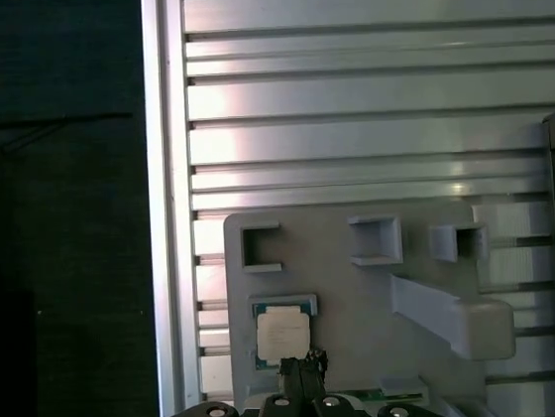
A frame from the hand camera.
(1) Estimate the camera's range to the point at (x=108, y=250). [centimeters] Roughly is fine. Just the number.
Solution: 117
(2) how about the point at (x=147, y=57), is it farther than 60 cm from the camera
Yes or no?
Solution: No
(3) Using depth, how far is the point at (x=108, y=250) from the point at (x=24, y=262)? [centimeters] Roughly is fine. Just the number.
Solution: 26
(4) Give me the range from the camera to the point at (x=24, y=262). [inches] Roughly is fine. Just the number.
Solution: 46
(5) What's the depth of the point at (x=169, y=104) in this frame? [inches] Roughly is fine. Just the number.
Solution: 14
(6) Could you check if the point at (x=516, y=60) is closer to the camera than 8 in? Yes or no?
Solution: No
